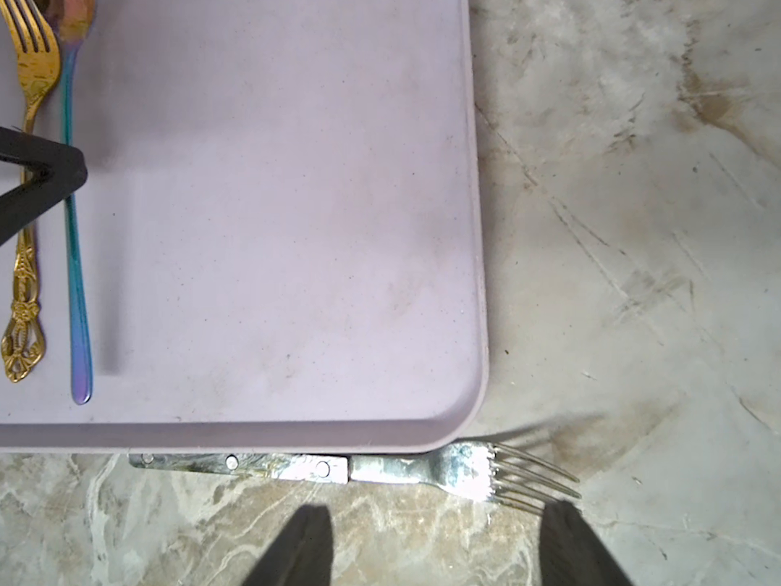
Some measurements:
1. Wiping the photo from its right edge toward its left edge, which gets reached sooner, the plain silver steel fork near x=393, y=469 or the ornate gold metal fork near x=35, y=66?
The plain silver steel fork.
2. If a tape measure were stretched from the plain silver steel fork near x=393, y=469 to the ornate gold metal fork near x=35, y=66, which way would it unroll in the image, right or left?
Left.
